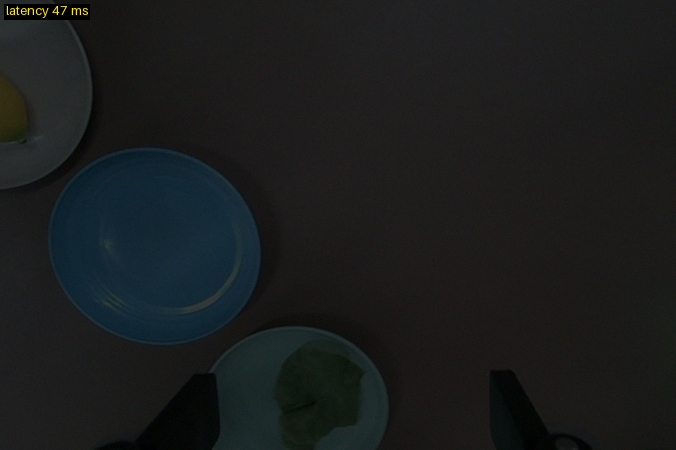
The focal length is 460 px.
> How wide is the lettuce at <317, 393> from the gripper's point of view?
Maybe 104 millimetres.
